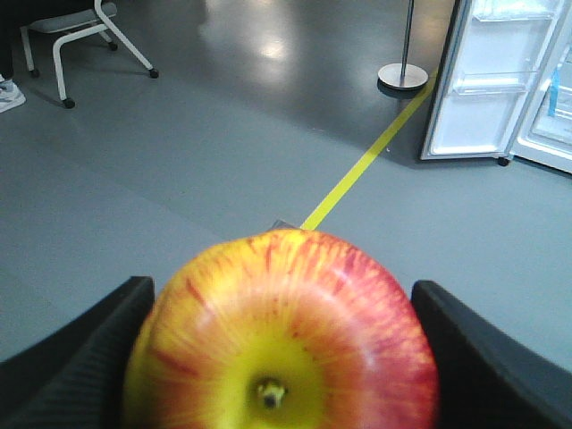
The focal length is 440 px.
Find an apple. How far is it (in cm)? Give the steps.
Pixel: (295, 313)
Opposite edges: (141, 328), (421, 328)
Span in pixels = 421 − 141 = 280 px
True span ≈ 6.1 cm
Depth = focal length × true span / span in pixels = 440 × 6.1 / 280 = 9.6 cm
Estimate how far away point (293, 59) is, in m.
2.745
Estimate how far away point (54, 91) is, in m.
2.513
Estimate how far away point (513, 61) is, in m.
1.592
